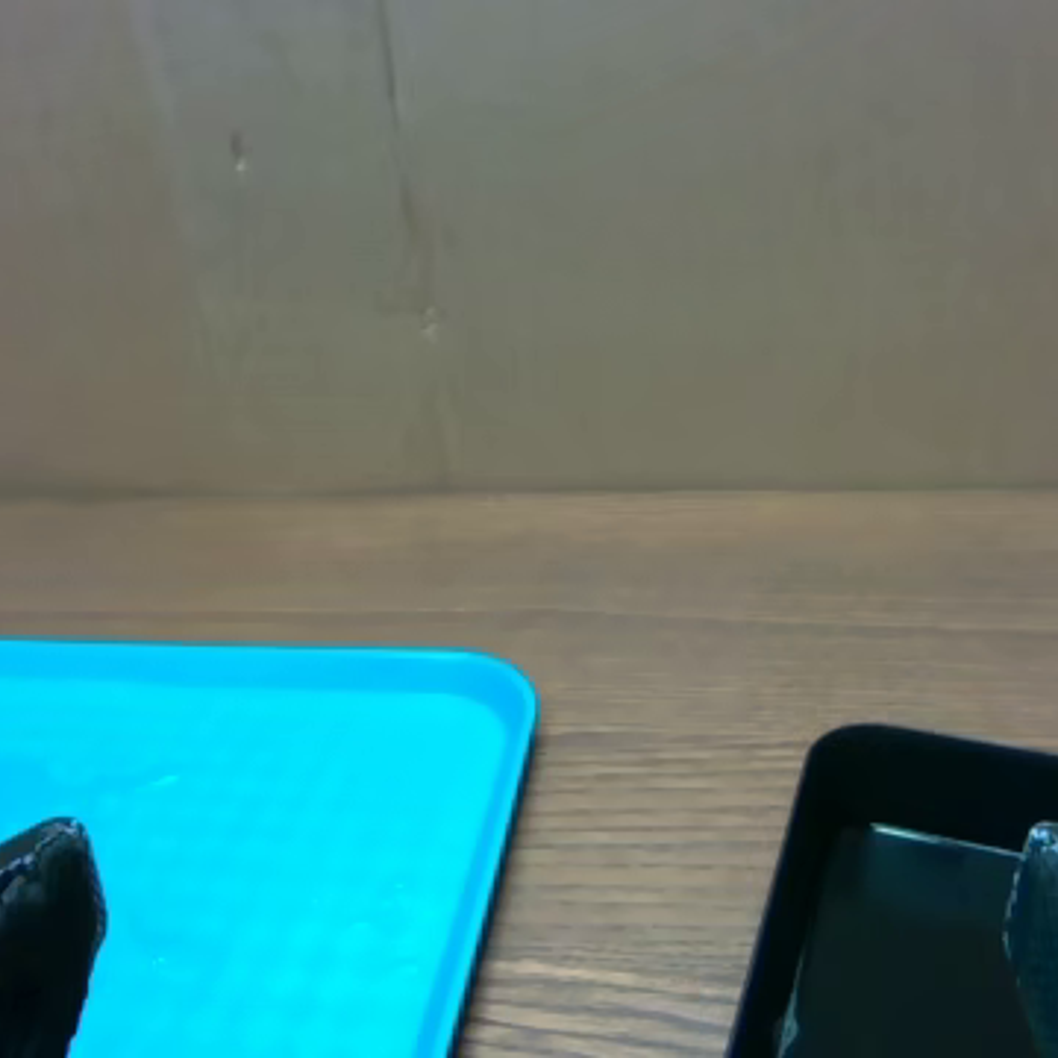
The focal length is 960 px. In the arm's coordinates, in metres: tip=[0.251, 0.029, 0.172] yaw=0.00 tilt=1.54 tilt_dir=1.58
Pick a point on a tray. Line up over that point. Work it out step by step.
Tray: at (286, 777)
Going straight down, the gripper lands: below the picture
Error right in the picture ~ -0.123 m
Error up in the picture ~ 0.235 m
Picture right, in the arm's axes = (cos(yaw), sin(yaw)) = (cos(0.00), sin(0.00)) = (1.000, 0.000)
Picture up, in the arm's axes = (-sin(yaw), cos(yaw)) = (0.000, 1.000)
Move = error right * picture right + error up * picture up = -0.123 * (1.000, 0.000) + 0.235 * (0.000, 1.000) = (-0.123, 0.235) m
Target = tip + move = (0.251, 0.029) + (-0.123, 0.235) = (0.128, 0.264) m
Length of the move = sqrt((-0.123)**2 + 0.235**2) = 0.265 m
Already lined up (within 0.02 m)? 0.265 >= 0.02, so no
